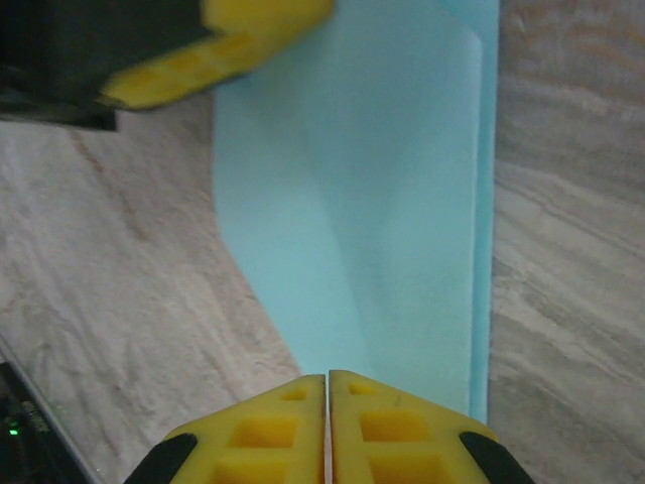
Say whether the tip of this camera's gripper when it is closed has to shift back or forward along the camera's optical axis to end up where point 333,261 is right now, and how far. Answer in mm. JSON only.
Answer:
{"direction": "forward", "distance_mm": 22}

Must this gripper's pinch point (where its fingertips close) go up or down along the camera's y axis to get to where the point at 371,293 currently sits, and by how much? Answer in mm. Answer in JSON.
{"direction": "up", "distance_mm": 21}

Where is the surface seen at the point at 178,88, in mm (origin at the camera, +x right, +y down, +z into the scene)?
(-42, -45, 115)

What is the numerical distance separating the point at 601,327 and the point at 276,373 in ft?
0.314

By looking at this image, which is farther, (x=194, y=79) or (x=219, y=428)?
(x=194, y=79)

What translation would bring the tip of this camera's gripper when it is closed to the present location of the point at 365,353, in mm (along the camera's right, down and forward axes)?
(11, -4, 17)

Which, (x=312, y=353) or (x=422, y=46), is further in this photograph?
(x=312, y=353)

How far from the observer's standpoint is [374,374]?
10.9cm

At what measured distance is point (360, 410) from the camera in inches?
2.80

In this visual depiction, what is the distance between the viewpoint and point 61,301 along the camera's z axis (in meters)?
0.260

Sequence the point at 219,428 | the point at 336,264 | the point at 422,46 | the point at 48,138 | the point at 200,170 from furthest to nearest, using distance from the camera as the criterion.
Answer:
the point at 48,138 > the point at 200,170 > the point at 336,264 > the point at 422,46 > the point at 219,428

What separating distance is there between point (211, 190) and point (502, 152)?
0.338ft

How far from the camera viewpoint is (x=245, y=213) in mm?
137

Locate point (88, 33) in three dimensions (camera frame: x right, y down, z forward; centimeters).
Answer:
(-4.7, -4.2, 7.8)

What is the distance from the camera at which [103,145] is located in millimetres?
202

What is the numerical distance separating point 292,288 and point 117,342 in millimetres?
139

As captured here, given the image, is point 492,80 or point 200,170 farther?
point 200,170

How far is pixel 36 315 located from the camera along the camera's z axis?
298mm

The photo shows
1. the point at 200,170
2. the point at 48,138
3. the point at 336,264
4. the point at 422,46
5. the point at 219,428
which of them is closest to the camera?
the point at 219,428

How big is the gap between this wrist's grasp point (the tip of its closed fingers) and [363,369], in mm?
21

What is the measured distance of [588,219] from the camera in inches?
2.96

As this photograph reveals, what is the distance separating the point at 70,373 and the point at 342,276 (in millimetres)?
245

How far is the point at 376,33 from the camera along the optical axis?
0.325 feet

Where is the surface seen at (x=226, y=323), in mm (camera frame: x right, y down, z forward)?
(-37, 31, 149)

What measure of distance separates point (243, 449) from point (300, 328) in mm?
66

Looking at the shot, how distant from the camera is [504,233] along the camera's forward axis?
0.085 metres

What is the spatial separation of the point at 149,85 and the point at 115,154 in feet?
0.358
